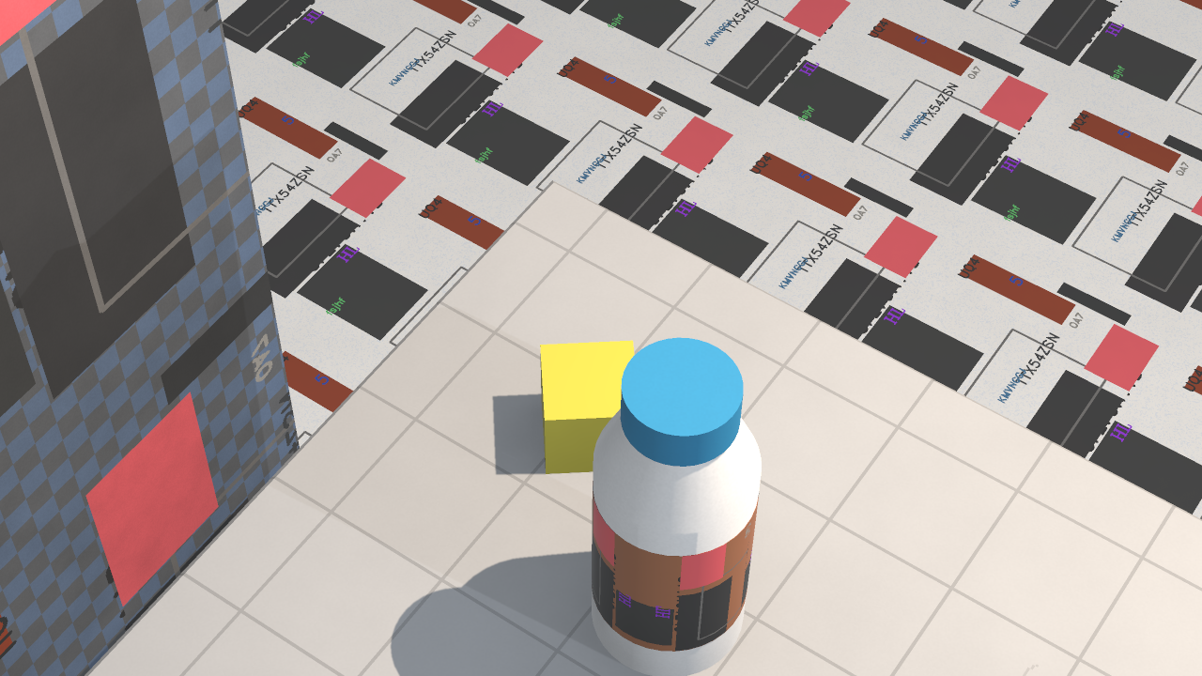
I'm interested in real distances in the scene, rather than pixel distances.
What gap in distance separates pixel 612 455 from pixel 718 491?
0.093 ft

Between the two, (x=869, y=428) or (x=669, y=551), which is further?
(x=869, y=428)

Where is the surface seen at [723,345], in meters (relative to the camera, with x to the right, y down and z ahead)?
(0.038, 0.002, 0.660)

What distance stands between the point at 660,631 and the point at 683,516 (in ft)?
0.178

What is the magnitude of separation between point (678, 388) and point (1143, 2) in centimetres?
169.6

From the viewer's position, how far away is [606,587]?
0.567 metres

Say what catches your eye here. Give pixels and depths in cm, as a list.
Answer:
- block [579, 399]: 61.2 cm

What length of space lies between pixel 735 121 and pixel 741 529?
1471mm

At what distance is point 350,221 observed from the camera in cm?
190.8

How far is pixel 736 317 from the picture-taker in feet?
2.187

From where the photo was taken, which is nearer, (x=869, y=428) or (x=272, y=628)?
(x=272, y=628)

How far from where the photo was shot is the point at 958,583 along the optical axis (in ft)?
1.993

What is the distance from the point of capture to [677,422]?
50.9cm

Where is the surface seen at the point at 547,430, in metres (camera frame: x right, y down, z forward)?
(-0.015, 0.027, 0.612)

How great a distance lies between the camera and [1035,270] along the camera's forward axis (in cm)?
187.9

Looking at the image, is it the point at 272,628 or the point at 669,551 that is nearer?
the point at 669,551

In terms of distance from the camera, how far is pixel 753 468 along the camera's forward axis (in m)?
0.535

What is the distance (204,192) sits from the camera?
82.4cm
